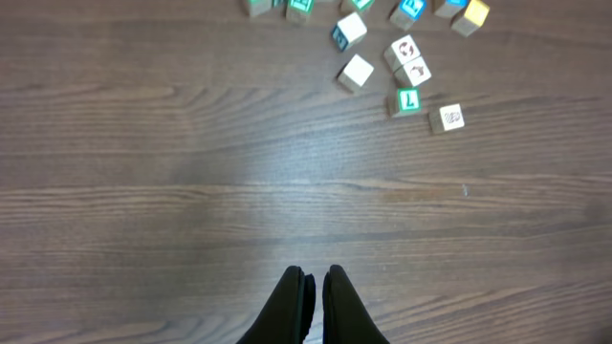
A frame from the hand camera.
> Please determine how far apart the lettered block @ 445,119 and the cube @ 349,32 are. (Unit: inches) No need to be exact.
7
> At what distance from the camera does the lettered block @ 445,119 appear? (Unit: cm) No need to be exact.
41
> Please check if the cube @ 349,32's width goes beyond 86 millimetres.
no
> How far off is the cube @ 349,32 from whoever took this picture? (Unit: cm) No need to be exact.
39
